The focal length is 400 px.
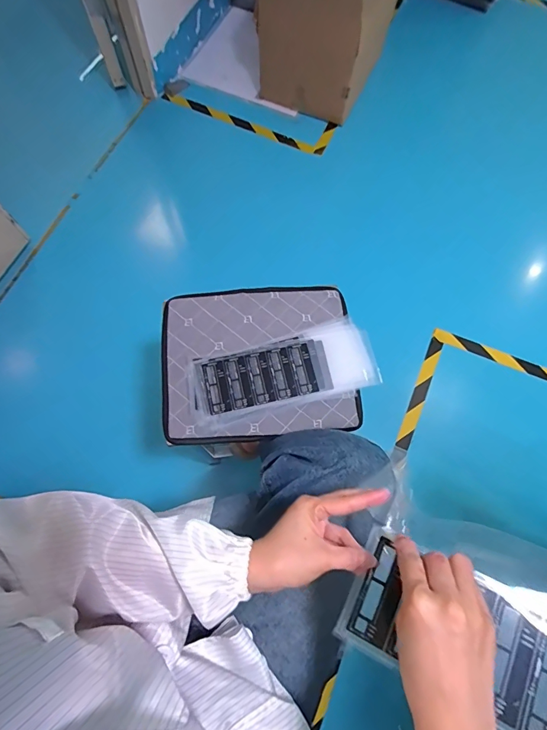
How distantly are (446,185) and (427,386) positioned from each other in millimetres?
1464

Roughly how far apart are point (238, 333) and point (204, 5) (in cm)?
162.9

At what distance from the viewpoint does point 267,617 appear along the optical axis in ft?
1.436

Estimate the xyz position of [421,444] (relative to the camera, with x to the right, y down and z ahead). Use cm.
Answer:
(40.1, 21.5, 108.9)

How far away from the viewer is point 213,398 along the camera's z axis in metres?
0.654

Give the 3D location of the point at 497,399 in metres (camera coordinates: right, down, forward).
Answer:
(0.636, 0.098, 1.143)

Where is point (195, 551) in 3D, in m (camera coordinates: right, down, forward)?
(-0.069, 0.164, 0.355)

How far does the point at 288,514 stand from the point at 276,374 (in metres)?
0.305

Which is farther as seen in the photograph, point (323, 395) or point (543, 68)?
point (543, 68)

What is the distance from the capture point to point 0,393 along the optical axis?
1471mm

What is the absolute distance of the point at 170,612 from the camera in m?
0.377

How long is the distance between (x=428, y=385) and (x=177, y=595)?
949 mm

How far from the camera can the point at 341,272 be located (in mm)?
2203

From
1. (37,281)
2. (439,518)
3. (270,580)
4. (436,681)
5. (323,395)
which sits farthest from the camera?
(37,281)

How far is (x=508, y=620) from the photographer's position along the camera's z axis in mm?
346

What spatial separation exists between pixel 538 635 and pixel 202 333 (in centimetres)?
58.4

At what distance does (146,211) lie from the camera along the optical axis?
1.809 meters

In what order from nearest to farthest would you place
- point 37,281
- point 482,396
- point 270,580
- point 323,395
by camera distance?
point 270,580, point 323,395, point 482,396, point 37,281

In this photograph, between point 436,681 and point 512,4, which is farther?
point 512,4

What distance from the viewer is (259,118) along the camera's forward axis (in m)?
1.571

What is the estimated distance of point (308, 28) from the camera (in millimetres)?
1360

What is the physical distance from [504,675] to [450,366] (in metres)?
0.915

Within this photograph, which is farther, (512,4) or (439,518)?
(512,4)
